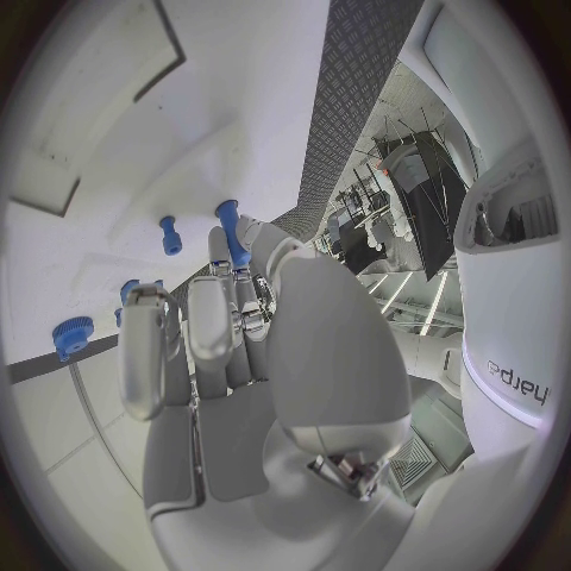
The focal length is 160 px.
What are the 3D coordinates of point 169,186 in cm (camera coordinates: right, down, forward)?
(-6.2, -4.5, 7.1)

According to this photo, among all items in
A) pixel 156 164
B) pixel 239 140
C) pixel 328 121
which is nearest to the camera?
pixel 156 164

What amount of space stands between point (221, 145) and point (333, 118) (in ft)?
0.303

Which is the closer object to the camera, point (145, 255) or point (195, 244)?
point (145, 255)

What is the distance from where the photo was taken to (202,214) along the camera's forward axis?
0.118m

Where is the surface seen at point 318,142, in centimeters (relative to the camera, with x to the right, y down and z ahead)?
(3.5, -10.4, 12.1)

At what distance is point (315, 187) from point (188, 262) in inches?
7.33

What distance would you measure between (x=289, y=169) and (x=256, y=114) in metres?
0.071

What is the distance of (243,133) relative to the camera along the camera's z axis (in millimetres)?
76

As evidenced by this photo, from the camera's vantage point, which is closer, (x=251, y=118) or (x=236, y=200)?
(x=251, y=118)

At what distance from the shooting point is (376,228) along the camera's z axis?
2029 mm

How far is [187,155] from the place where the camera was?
0.062 m

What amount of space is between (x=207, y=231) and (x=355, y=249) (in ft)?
9.122

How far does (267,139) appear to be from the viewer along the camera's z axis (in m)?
0.090

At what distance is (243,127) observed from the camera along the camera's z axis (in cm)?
7.2

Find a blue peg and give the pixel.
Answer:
(232, 232)

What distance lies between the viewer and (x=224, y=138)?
0.070 m

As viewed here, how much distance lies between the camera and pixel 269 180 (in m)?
0.133
